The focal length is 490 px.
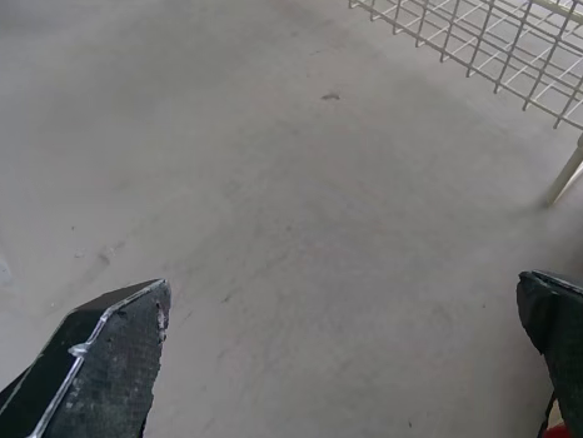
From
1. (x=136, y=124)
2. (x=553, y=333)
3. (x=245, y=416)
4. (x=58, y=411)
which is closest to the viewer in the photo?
(x=58, y=411)

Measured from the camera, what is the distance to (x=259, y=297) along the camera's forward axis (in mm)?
175

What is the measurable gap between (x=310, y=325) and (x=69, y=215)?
0.108 metres

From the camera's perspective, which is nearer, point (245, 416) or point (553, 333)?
point (553, 333)

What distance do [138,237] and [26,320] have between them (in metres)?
0.048

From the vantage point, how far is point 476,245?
0.180 m

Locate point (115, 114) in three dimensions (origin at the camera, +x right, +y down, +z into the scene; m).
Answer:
(-0.081, -0.048, 0.230)

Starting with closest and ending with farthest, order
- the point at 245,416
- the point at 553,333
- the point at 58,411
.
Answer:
the point at 58,411
the point at 553,333
the point at 245,416

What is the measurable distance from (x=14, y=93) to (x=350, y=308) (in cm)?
19.4

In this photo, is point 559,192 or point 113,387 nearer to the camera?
point 113,387

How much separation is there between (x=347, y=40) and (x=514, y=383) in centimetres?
17.8

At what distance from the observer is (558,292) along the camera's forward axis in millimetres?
86

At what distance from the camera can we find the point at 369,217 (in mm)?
190

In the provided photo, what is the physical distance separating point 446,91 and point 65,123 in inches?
6.87

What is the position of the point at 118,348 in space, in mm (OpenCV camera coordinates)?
(-27, 20, 77)

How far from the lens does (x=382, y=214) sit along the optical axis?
191 mm

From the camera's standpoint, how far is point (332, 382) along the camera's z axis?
155mm

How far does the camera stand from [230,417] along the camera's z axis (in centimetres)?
15.1

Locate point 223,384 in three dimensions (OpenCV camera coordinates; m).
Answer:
(-0.022, 0.054, 0.157)

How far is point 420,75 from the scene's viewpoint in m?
0.232

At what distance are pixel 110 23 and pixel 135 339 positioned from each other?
235 mm

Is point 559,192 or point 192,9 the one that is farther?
point 192,9

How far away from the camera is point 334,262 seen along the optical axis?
18.1cm
